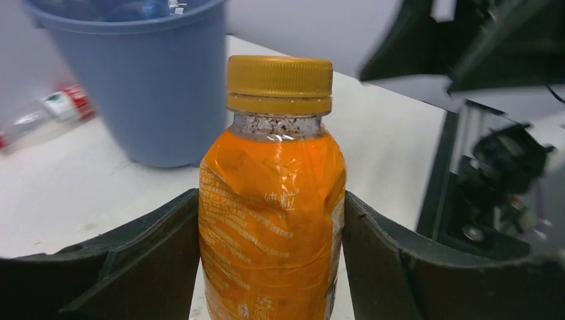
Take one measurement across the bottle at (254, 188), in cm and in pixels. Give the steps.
Actual size ≈ 5.5 cm
Endpoints: (200, 187), (344, 190)
Size in the image = √((344 − 200)² + (190 − 187)²) = 144 px
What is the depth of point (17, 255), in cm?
39.6
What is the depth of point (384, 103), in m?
0.684
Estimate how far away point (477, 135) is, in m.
0.629
